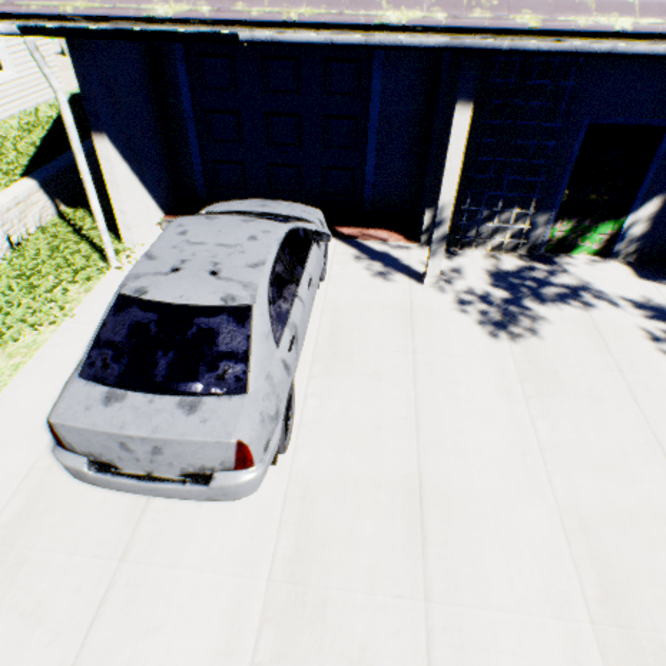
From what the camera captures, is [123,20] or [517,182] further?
[517,182]

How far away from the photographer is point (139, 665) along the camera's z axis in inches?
134

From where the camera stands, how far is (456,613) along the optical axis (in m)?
3.70

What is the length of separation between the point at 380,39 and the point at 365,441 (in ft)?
13.6

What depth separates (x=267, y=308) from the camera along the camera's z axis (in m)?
4.20

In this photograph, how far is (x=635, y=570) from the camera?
3.97 metres

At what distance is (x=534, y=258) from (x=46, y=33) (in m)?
7.43

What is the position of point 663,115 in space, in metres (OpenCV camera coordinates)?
(4.57, -3.02, 6.22)

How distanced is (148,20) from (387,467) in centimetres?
541

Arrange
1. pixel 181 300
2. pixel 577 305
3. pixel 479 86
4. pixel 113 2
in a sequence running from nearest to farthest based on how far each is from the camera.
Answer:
pixel 181 300, pixel 113 2, pixel 479 86, pixel 577 305

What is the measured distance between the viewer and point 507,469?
466cm

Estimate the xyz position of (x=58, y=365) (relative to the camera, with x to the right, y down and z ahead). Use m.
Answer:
(-3.34, 0.39, 5.55)

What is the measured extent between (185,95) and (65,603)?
7.57 metres

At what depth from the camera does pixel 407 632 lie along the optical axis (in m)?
3.59

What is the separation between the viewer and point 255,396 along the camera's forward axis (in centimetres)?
380

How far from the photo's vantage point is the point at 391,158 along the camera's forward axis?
8.20 metres

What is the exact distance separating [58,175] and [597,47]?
28.5 feet

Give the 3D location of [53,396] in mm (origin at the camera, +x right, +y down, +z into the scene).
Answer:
(-3164, 700, 5200)

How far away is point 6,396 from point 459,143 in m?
6.08

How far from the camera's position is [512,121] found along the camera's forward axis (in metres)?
6.31

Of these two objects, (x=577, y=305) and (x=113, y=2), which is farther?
(x=577, y=305)

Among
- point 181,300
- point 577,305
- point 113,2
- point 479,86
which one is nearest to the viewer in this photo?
point 181,300

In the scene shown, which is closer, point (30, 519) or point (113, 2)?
point (30, 519)
